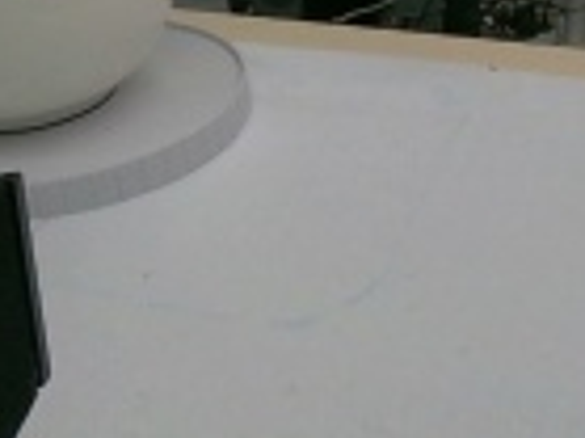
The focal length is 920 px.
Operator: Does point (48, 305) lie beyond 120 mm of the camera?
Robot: yes
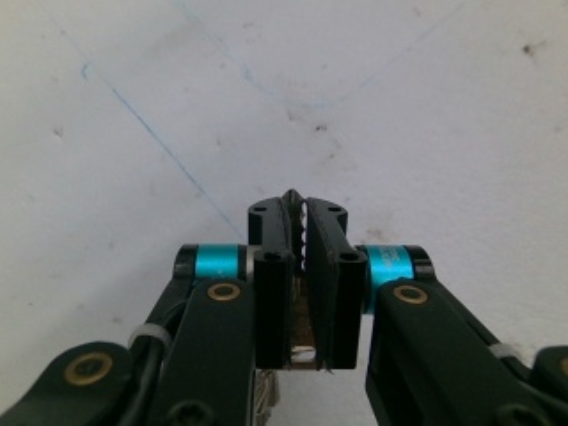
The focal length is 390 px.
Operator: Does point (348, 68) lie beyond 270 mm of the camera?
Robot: no
